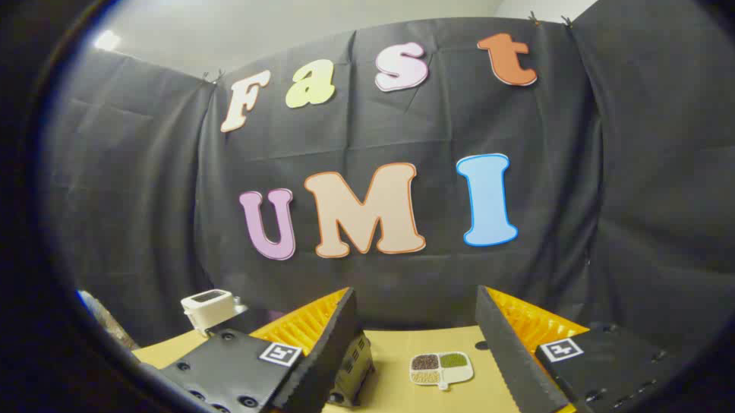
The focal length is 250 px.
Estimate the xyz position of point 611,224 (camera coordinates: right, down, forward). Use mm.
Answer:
(790, 89, 523)

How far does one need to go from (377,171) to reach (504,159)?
405 mm

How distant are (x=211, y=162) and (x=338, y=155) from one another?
0.705 m

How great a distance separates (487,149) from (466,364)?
74.0 cm

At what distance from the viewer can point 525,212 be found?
2.176ft

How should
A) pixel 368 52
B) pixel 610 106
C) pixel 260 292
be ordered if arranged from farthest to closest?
pixel 260 292
pixel 368 52
pixel 610 106

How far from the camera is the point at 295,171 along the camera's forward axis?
867 mm

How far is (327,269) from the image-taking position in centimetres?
85.2

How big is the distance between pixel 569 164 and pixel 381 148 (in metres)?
0.632

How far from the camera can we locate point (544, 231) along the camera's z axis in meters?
0.641

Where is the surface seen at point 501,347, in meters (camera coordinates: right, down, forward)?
(0.054, 0.075, 0.082)

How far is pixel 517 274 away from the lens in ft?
2.222

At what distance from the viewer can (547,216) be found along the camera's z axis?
635 millimetres

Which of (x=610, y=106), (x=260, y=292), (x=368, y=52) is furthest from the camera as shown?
(x=260, y=292)

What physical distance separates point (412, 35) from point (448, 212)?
2.609 ft

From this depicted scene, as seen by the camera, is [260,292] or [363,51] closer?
[363,51]

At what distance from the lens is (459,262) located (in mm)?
730

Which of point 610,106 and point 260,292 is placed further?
point 260,292

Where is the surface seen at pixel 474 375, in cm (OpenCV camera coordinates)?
(23.8, 51.9, 45.9)

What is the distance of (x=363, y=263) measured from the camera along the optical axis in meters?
0.813

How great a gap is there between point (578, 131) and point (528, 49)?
1.403 feet

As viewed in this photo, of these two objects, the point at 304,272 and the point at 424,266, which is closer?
the point at 424,266

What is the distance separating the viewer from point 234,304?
2.634 feet
